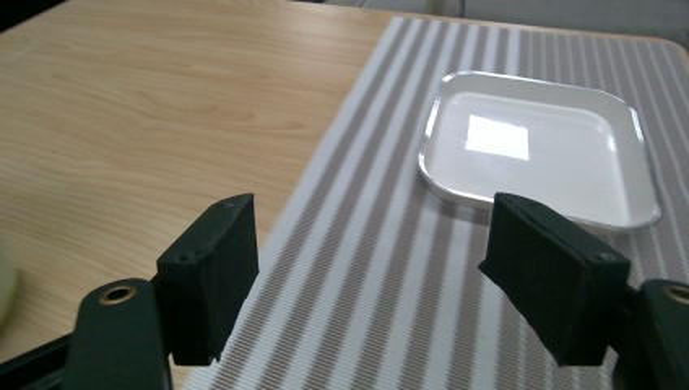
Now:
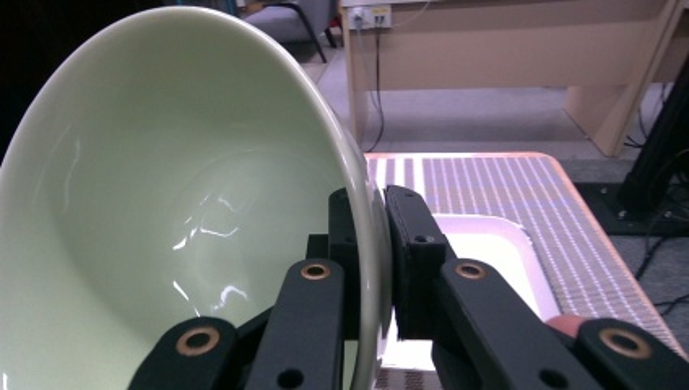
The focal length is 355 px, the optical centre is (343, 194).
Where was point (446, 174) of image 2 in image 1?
[545, 48]
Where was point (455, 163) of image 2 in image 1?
[558, 39]
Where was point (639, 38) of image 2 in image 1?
out of view
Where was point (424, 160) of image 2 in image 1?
[523, 31]
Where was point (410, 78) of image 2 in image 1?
out of view
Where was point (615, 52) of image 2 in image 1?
out of view
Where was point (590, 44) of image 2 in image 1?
out of view
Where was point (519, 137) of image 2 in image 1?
hidden
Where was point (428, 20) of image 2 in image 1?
out of view
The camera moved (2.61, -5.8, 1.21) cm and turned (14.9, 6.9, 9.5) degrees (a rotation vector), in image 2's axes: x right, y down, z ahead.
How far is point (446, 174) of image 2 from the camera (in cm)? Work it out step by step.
Same point in image 1: (545, 48)
Lens distortion: small
Corrected for the turn = (545, 48) rotated by (-14.9, -6.9, -9.5) degrees = (464, 128)
Disparity in y = 128 - 174 = -46 px
Pixels from centre = 128 - 194 = -66 px
Depth = (focal length * move down - pixels from centre * move ahead) / disparity = (355 * (-5.8) - (-66) * 1.21) / (-46) = (-2059 - (-79.86)) / (-46) = -1979.14 / (-46) = 43.0 cm
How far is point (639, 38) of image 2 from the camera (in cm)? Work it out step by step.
Same point in image 1: out of view, so can't triangulate
Depth ≈ 130.1 cm
